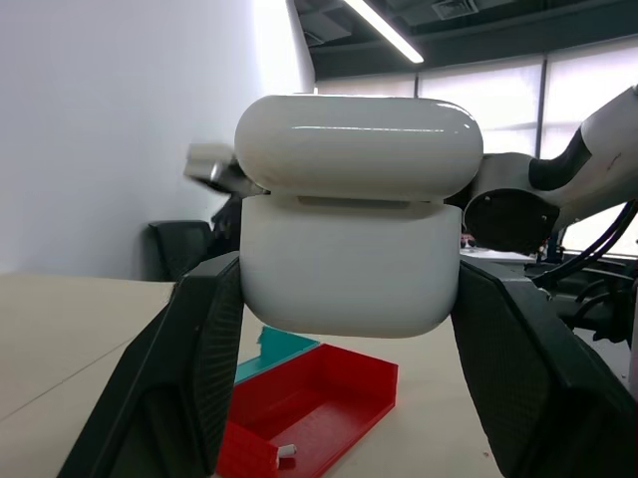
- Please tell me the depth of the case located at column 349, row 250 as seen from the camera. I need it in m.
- 0.087 m or so.
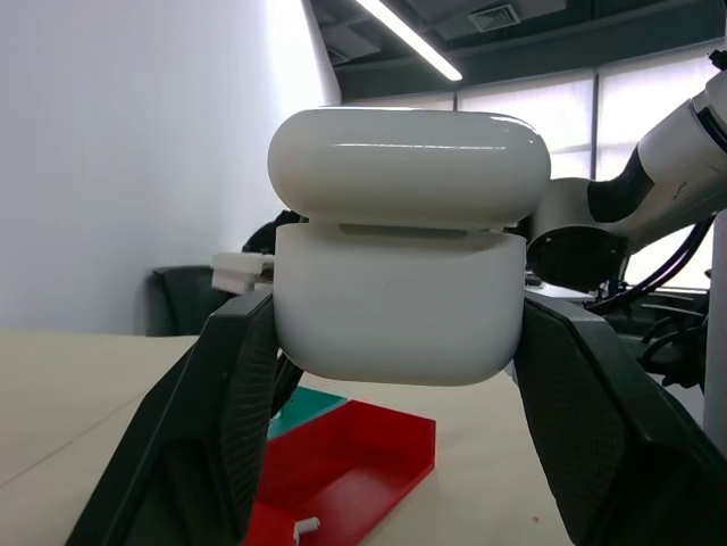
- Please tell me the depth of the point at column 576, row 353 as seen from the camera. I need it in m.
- 0.071 m or so.
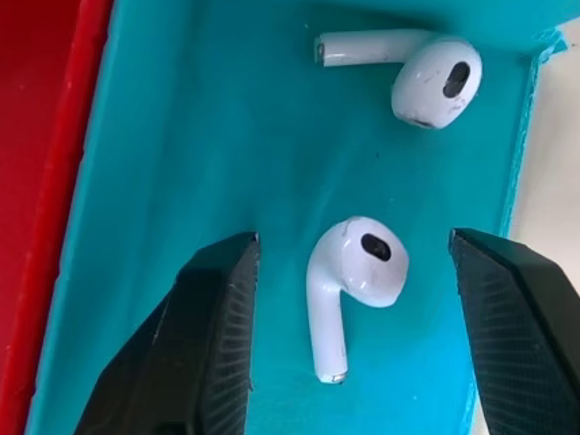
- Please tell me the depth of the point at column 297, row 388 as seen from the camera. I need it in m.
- 0.131 m or so.
